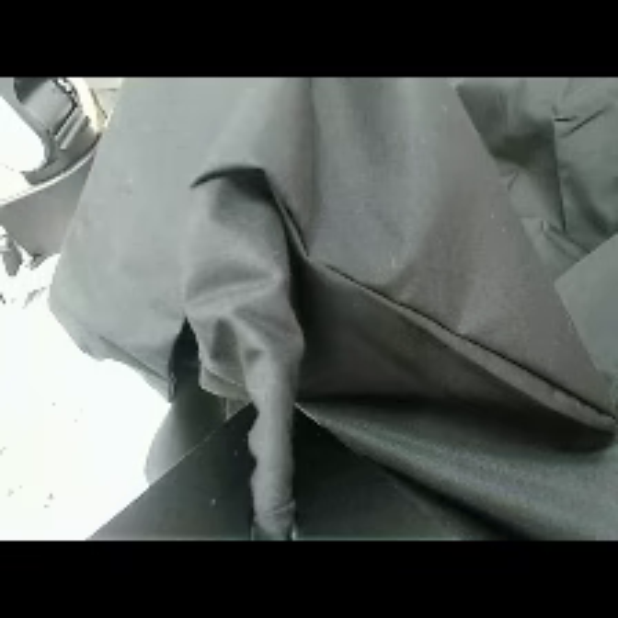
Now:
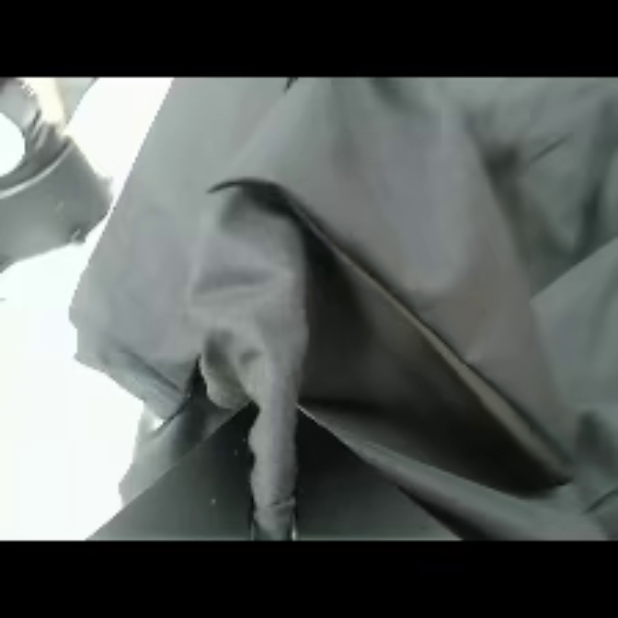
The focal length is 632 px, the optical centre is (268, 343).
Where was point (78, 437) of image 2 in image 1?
[111, 424]
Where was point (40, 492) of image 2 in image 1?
[73, 478]
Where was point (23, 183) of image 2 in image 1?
[57, 176]
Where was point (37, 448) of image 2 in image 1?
[72, 435]
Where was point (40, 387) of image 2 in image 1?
[76, 376]
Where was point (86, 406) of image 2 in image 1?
[120, 394]
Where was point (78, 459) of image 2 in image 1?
[111, 446]
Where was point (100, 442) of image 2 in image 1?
[133, 429]
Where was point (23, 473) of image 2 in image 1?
[58, 460]
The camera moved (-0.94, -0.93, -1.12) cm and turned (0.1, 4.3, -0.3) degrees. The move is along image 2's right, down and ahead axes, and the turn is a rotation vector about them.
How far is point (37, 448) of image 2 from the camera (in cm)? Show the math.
In image 1: (72, 435)
Lens distortion: small
Corrected for the turn = (72, 435) rotated by (-0.1, -4.3, 0.3) degrees = (18, 437)
Parallax in x = 18 - 37 = -19 px
Pixels from centre = 18 - 268 = -250 px
Depth = (focal length * move right - pixels from centre * move ahead) / parallax = (632 * (-0.94) - (-250) * (-1.12)) / (-19) = (-594.08 - 280) / (-19) = -874.08 / (-19) = 46.0 cm
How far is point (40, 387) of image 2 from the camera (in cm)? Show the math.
In image 1: (76, 376)
Lens distortion: small
Corrected for the turn = (76, 376) rotated by (-0.1, -4.3, 0.3) degrees = (23, 377)
Parallax in x = 23 - 40 = -17 px
Pixels from centre = 23 - 268 = -245 px
Depth = (focal length * move right - pixels from centre * move ahead) / parallax = (632 * (-0.94) - (-245) * (-1.12)) / (-17) = (-594.08 - 274.4) / (-17) = -868.48 / (-17) = 51.1 cm
